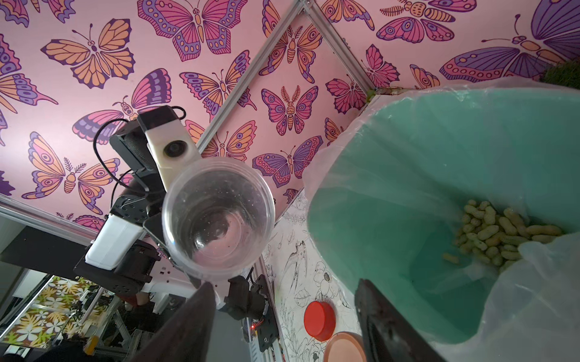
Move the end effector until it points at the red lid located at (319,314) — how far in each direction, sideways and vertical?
7.4 cm right / 37.1 cm down.

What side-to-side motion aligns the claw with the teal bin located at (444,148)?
21.1 cm right.

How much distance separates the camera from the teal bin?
27.2 cm.

